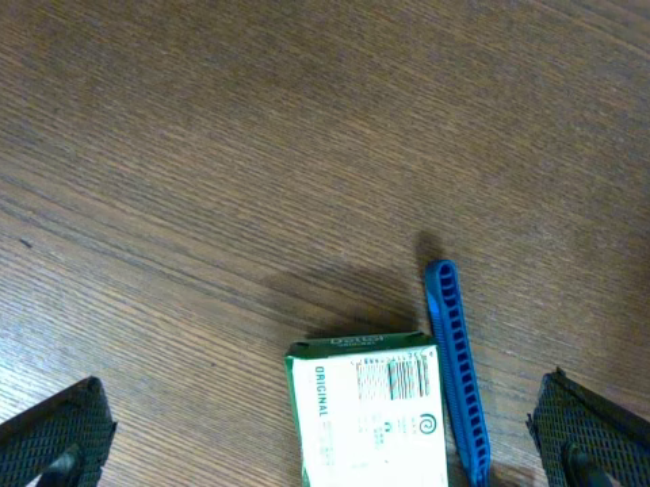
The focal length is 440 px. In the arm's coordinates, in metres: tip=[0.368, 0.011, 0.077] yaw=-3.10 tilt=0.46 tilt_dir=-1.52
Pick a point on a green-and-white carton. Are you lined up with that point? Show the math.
Green-and-white carton: at (366, 391)
Going straight down, the gripper lands at: (324, 326)
Gap right in the image: about 0.015 m
Gap up in the image: about -0.019 m
Image right, in the arm's axes = (cos(yaw), sin(yaw)) = (cos(-3.10), sin(-3.10)) = (-0.999, -0.042)
Image up, in the arm's axes = (-sin(yaw), cos(yaw)) = (0.042, -0.999)
Move = gap right * image right + gap up * image up = 0.015 * (-0.999, -0.042) + (-0.019) * (0.042, -0.999) = (-0.016, 0.018) m
Goal = tip + move = (0.368, 0.011) + (-0.016, 0.018) = (0.352, 0.029) m
Length of the move = sqrt((-0.016)^2 + 0.018^2) = 0.024 m
Lined up (within 0.02 m)? 0.024 >= 0.02, so no
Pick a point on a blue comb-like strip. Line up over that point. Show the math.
Blue comb-like strip: at (440, 272)
Going straight down, the gripper lands at: (324, 326)
Gap right in the image: about 0.046 m
Gap up in the image: about 0.023 m
Image right, in the arm's axes = (cos(yaw), sin(yaw)) = (cos(-3.10), sin(-3.10)) = (-0.999, -0.042)
Image up, in the arm's axes = (-sin(yaw), cos(yaw)) = (0.042, -0.999)
Move = gap right * image right + gap up * image up = 0.046 * (-0.999, -0.042) + 0.023 * (0.042, -0.999) = (-0.045, -0.025) m
Goal = tip + move = (0.368, 0.011) + (-0.045, -0.025) = (0.323, -0.014) m
Length of the move = sqrt((-0.045)^2 + (-0.025)^2) = 0.051 m
Lined up before moving (within 0.02 m)? 0.051 >= 0.02, so no
